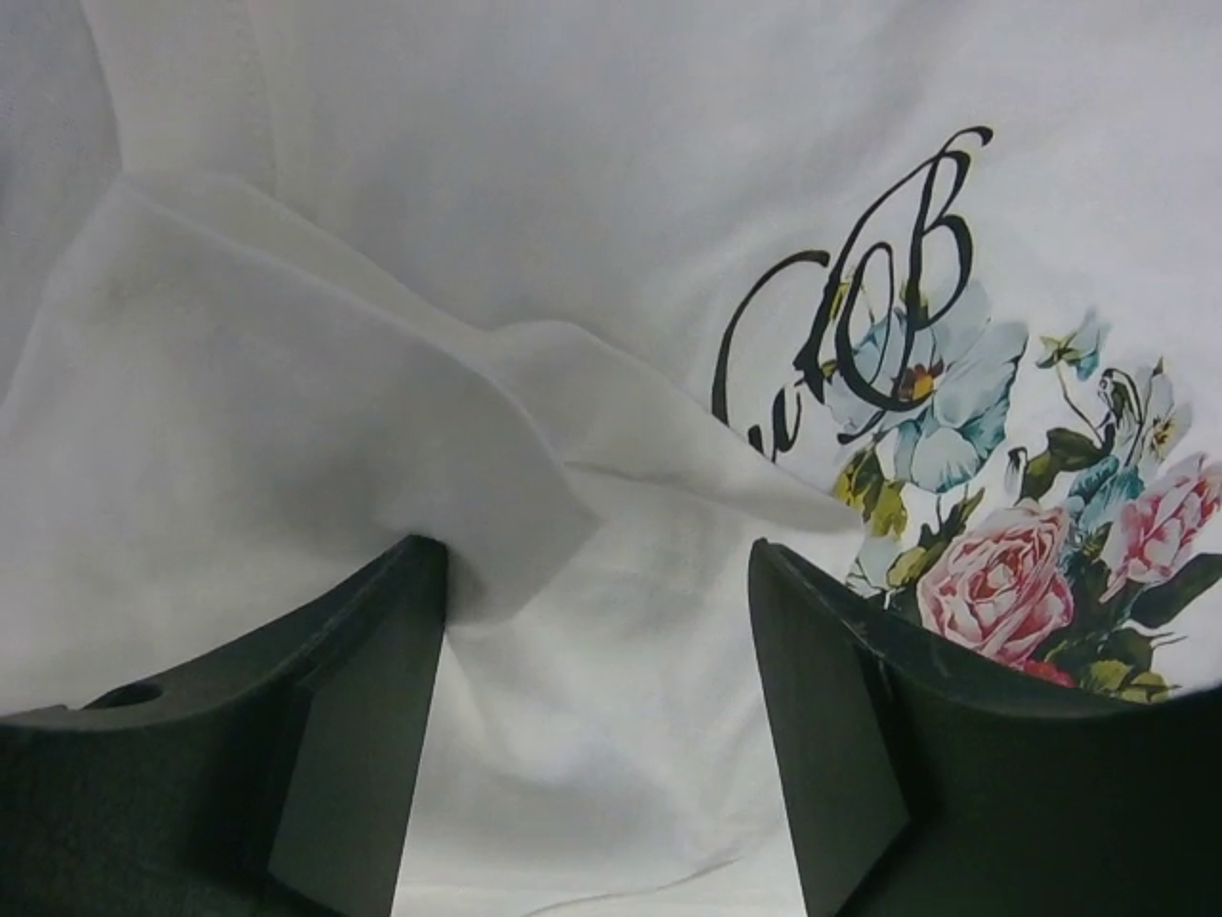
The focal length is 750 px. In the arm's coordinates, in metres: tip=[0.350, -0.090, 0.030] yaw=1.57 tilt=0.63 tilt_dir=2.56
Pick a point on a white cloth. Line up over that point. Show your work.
White cloth: at (417, 258)
Where the gripper would land: (581, 536)
Offset right in the image ≈ -0.029 m
Offset up in the image ≈ 0.057 m
Image right, in the arm's axes = (cos(yaw), sin(yaw)) = (cos(1.57), sin(1.57)) = (0.001, 1.000)
Image up, in the arm's axes = (-sin(yaw), cos(yaw)) = (-1.000, 0.001)
Move = offset right × image right + offset up × image up = -0.029 × (0.001, 1.000) + 0.057 × (-1.000, 0.001) = (-0.057, -0.029) m
Target = tip + move = (0.350, -0.090) + (-0.057, -0.029) = (0.293, -0.119) m
Length of the move = √((-0.057)² + (-0.029)²) = 0.064 m
Lined up before moving (within 0.02 m)? 0.064 ≥ 0.02, so no
